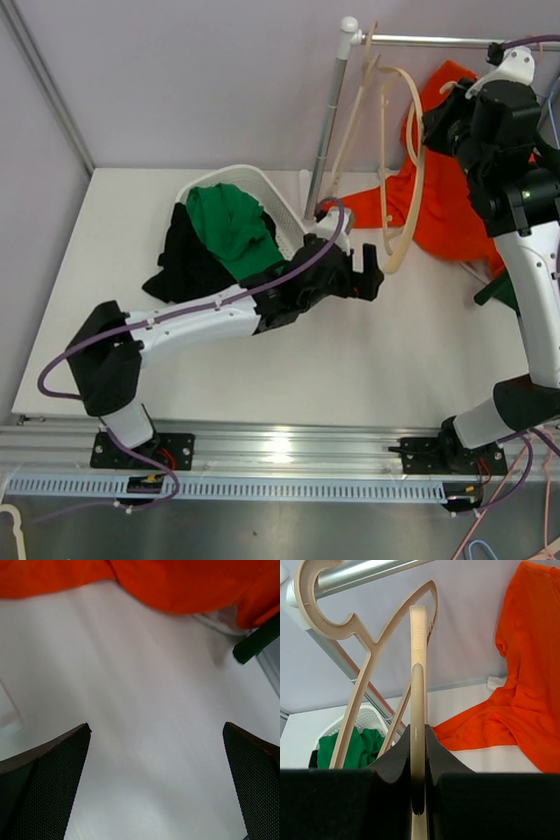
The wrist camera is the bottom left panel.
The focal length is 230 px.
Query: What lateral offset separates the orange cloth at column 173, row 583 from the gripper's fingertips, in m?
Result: Right by 0.032 meters
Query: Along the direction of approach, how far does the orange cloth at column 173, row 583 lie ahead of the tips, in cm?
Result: 35.2 centimeters
